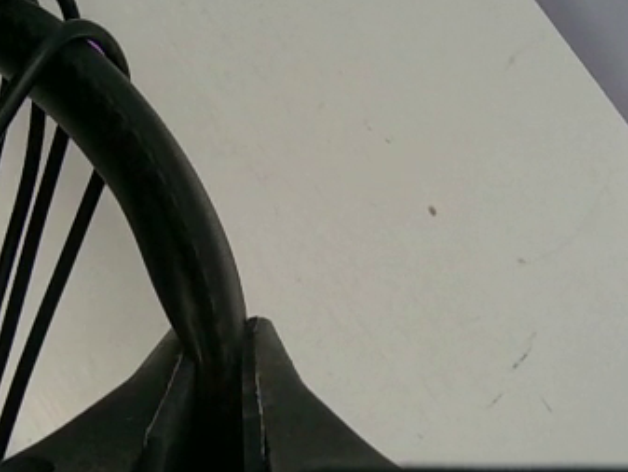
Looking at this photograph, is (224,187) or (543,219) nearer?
(224,187)

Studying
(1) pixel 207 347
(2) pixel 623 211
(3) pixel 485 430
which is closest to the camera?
(1) pixel 207 347

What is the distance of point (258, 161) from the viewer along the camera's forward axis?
1.493ft

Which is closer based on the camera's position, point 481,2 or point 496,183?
point 496,183

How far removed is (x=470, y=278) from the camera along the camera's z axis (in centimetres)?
49.1

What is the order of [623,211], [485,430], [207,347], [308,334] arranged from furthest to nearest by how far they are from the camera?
[623,211] > [485,430] > [308,334] > [207,347]

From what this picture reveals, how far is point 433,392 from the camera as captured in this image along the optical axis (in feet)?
1.475

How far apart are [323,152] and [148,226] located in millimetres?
367

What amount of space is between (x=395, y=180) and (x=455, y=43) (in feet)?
0.449

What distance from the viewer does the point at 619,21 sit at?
589mm

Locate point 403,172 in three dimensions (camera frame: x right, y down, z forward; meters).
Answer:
(0.059, -0.042, 0.499)

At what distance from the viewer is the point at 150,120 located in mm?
120

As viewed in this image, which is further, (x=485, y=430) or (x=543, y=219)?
(x=543, y=219)

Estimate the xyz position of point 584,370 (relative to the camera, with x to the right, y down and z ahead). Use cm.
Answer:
(18.1, 9.1, 50.5)

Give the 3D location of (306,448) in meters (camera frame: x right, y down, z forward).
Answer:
(-0.001, 0.025, 0.086)

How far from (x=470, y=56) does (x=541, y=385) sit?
24.7 cm

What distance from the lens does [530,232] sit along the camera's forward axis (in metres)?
0.527

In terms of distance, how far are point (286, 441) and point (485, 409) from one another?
39.7cm

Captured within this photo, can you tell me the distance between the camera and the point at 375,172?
1.606 feet

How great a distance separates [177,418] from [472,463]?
15.04 inches

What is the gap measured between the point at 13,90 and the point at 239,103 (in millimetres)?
353

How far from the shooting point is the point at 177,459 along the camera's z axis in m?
0.095

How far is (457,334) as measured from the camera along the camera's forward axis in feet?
1.547
